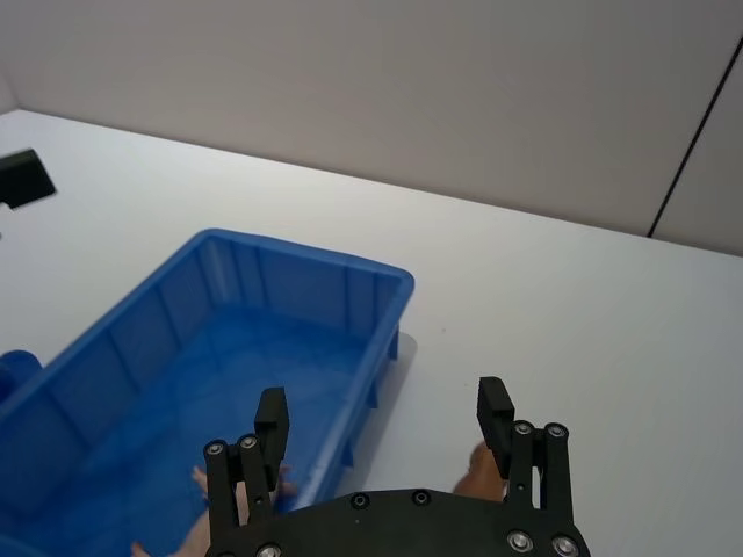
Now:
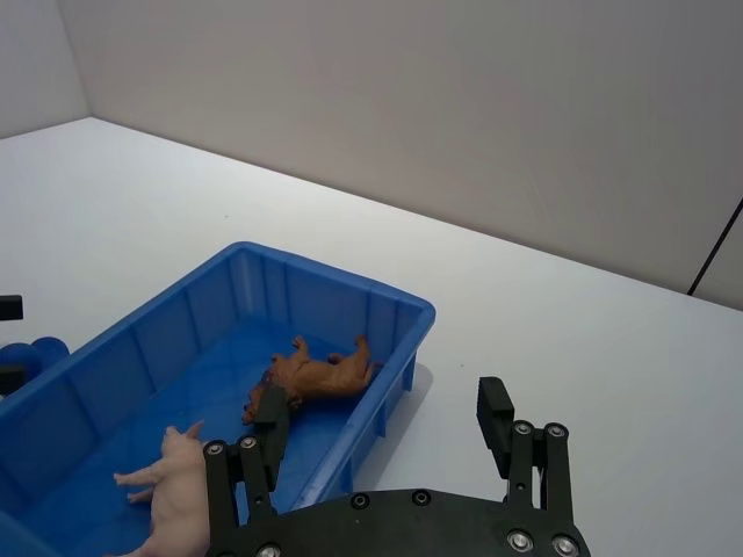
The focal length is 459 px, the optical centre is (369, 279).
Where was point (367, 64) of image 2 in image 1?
[316, 31]
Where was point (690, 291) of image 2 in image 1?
[649, 233]
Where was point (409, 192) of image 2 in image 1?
[371, 161]
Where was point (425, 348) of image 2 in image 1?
[407, 317]
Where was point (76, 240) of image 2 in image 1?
[28, 245]
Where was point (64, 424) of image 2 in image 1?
[48, 437]
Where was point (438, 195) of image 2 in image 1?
[401, 162]
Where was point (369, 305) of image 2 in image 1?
[348, 281]
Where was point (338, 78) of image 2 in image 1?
[287, 48]
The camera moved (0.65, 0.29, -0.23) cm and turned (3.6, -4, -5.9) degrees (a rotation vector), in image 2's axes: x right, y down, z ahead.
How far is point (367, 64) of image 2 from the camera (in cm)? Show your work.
In image 1: (316, 31)
Lens distortion: small
With the camera's turn undone = (316, 31) rotated by (-3.6, 4, 5.9) degrees = (373, 66)
Parallax in x = 373 - 367 = 6 px, too small to triangulate
Depth: about 53.1 cm
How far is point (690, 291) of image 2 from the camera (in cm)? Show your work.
In image 1: (649, 233)
Lens distortion: small
With the camera's turn undone = (649, 233) rotated by (-3.6, 4, 5.9) degrees = (696, 292)
Parallax in x = 696 - 690 = 6 px, too small to triangulate
Depth: about 47.3 cm
